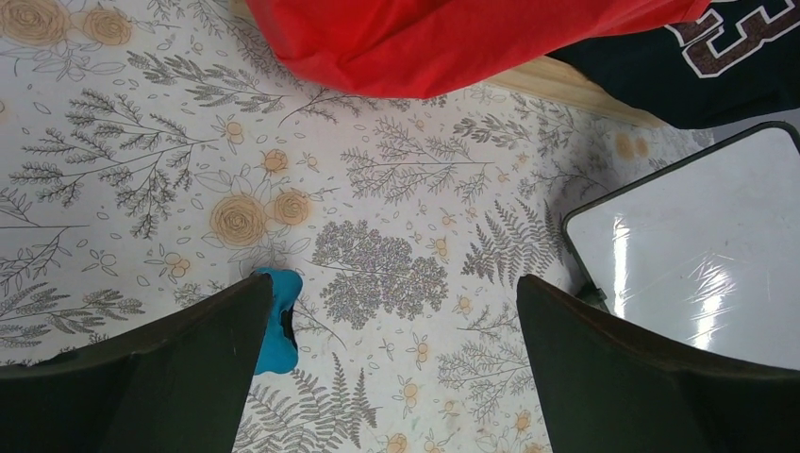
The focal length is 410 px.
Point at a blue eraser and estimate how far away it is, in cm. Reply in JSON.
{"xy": [278, 346], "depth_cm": 27.5}
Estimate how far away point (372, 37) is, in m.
0.311
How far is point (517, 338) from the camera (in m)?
0.406
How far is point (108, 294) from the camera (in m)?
0.259
